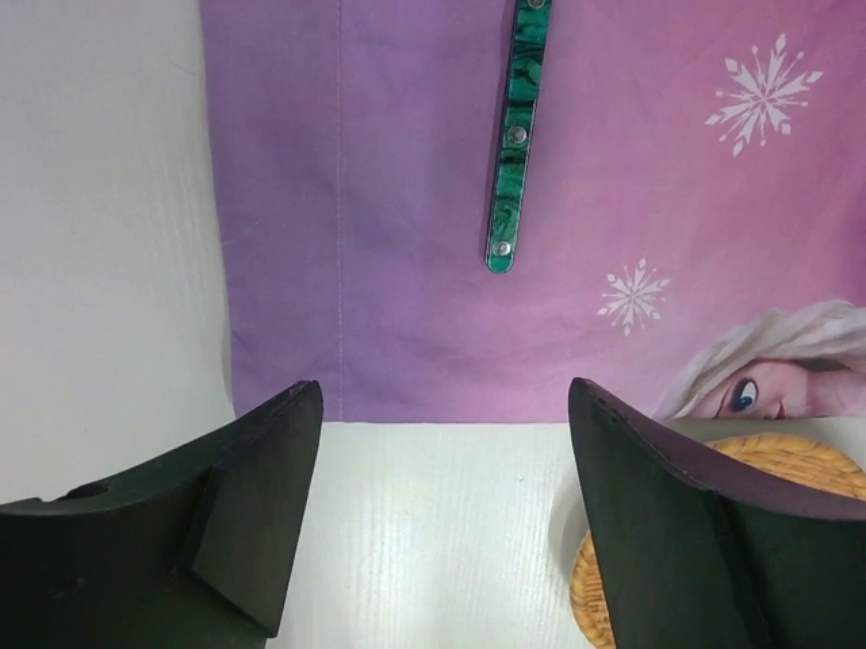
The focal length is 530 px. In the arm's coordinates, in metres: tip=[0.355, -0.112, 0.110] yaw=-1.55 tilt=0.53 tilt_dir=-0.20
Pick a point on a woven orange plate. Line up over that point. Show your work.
Woven orange plate: at (809, 463)
Spot straight below the gripper: (419, 298)
Offset right in the picture: about 0.205 m
Offset up in the picture: about -0.098 m
Picture right, in the arm's axes = (cos(yaw), sin(yaw)) = (cos(-1.55), sin(-1.55)) = (0.021, -1.000)
Picture up, in the arm's axes = (-sin(yaw), cos(yaw)) = (1.000, 0.021)
Move = offset right * picture right + offset up * picture up = 0.205 * (0.021, -1.000) + (-0.098) * (1.000, 0.021) = (-0.094, -0.207) m
Target = tip + move = (0.355, -0.112) + (-0.094, -0.207) = (0.261, -0.319) m
Distance to move = sqrt((-0.094)^2 + (-0.207)^2) = 0.227 m
Lined up before the move (within 0.02 m)? 0.227 >= 0.02, so no
